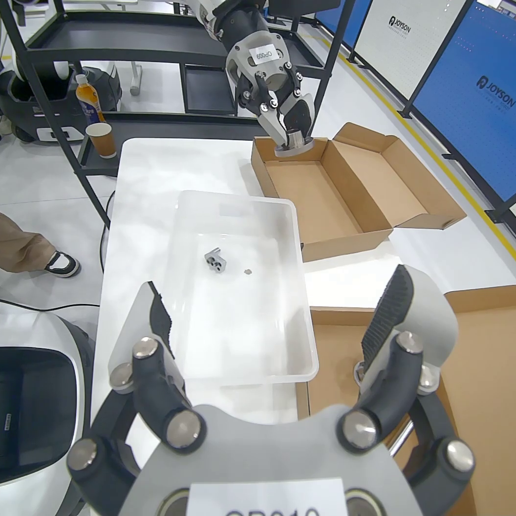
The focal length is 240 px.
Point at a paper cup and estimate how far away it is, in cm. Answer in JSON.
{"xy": [99, 140], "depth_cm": 75.0}
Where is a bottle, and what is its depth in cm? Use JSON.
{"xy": [86, 99], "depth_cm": 73.9}
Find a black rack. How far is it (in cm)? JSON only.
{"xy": [122, 50], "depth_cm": 55.7}
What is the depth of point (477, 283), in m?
1.424
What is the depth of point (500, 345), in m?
0.326
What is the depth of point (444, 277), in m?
1.398
